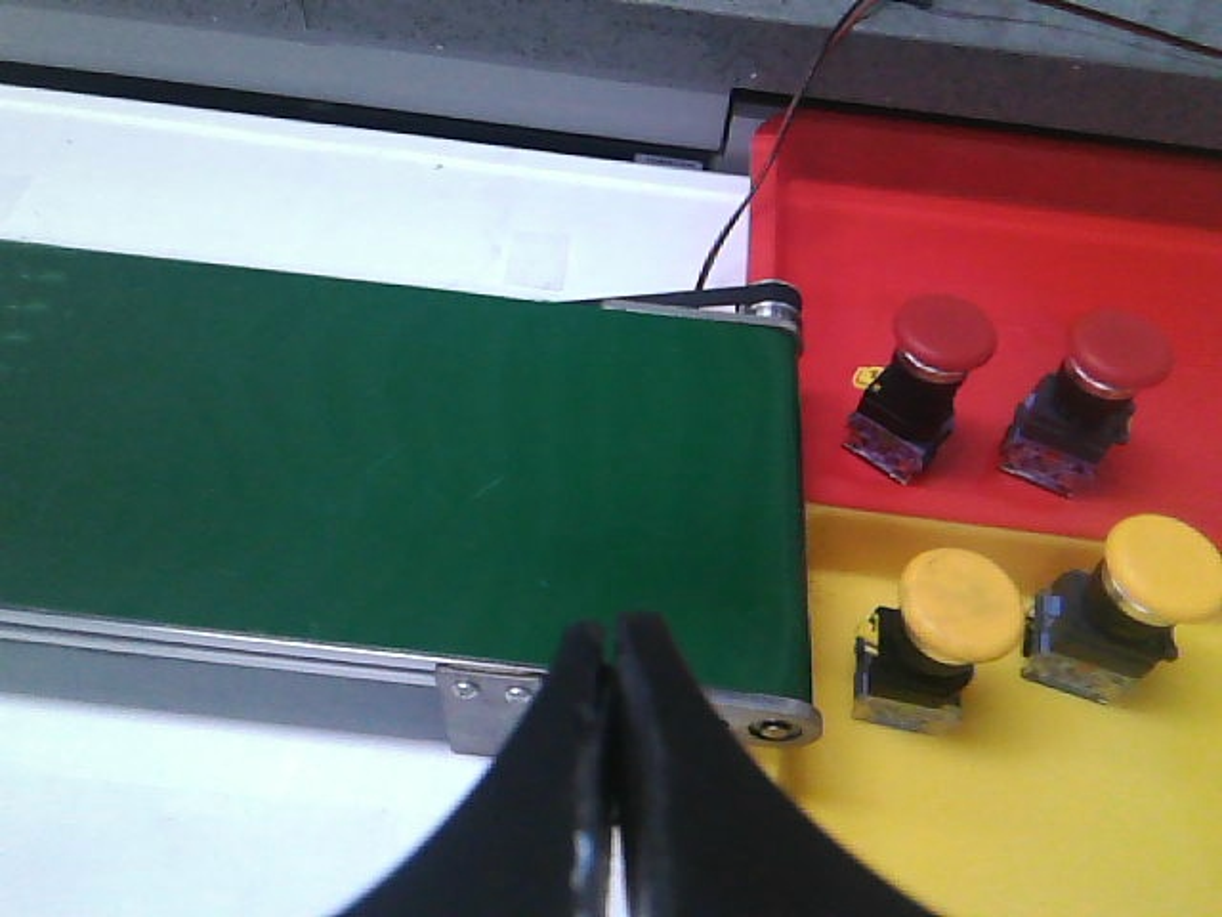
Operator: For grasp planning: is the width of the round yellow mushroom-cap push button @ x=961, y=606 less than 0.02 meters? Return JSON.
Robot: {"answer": false}
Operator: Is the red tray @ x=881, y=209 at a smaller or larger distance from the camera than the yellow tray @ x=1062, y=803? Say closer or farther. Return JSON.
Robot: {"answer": "farther"}
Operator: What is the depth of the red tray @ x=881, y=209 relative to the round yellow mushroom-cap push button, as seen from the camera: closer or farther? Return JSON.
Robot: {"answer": "farther"}
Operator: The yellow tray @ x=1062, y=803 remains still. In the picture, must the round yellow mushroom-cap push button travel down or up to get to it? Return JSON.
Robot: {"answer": "down"}
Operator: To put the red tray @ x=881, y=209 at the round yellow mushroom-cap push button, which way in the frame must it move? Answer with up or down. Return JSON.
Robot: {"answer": "down"}
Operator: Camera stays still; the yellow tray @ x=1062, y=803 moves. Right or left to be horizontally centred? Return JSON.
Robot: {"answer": "left"}
